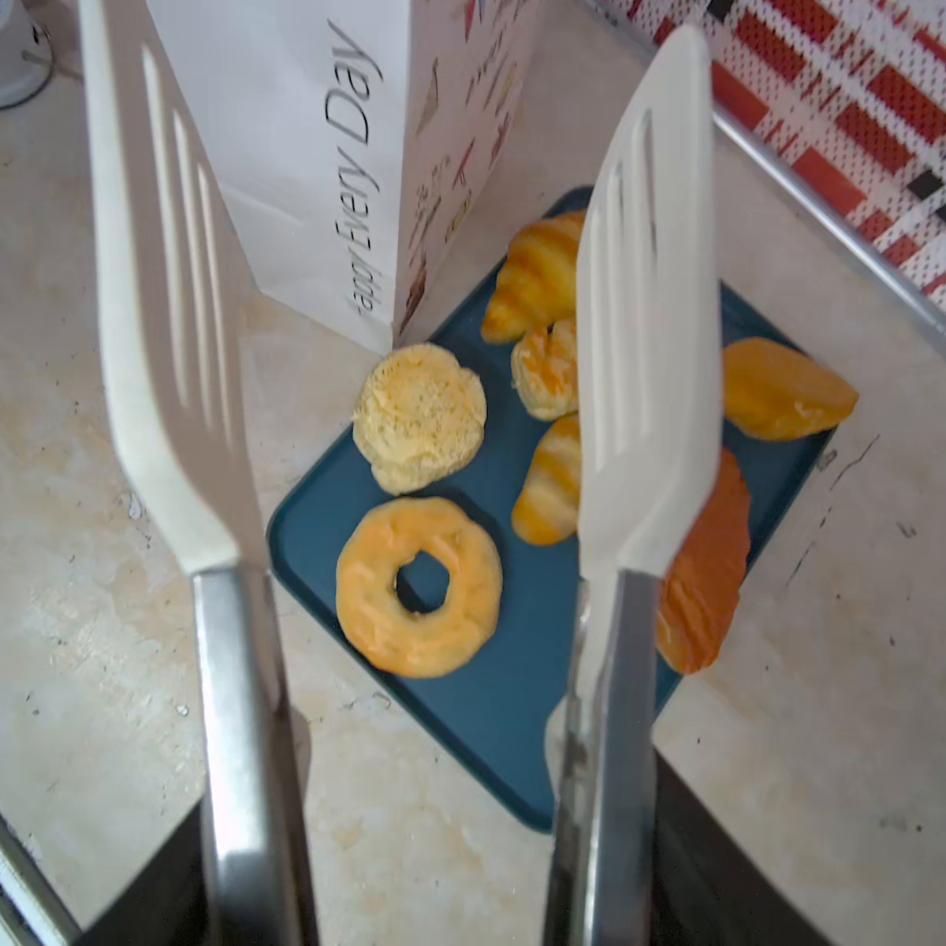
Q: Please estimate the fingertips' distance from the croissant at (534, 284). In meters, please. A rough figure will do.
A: Approximately 0.33 m.
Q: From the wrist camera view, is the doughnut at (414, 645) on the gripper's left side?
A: Yes.
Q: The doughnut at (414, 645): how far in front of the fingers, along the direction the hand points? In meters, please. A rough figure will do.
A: About 0.18 m.
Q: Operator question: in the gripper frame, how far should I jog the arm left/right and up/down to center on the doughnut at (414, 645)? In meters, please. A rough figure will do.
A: Left by 0.01 m and down by 0.15 m.
